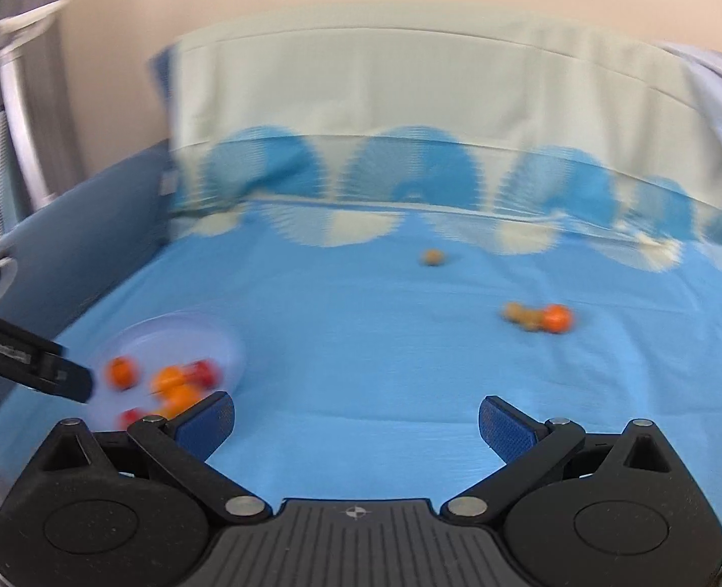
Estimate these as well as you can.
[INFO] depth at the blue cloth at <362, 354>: 40.2 centimeters.
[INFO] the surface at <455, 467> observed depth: 28.2 centimeters.
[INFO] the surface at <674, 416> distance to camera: 28.6 centimeters.
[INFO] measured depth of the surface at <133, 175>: 58.6 centimeters.
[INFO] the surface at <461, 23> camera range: 53.3 centimeters.
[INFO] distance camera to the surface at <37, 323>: 34.0 centimeters.
